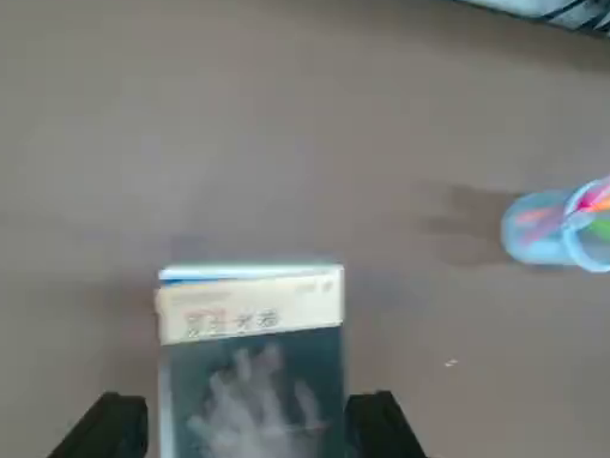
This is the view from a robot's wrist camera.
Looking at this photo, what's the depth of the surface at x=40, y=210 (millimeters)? 419 millimeters
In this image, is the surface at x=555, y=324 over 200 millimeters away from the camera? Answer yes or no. yes
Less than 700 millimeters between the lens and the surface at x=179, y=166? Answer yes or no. yes
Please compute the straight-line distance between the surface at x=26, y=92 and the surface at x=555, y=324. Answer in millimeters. 628 millimeters
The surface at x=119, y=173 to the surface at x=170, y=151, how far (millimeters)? 53 millimeters
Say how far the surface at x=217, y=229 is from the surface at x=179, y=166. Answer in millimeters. 73 millimeters
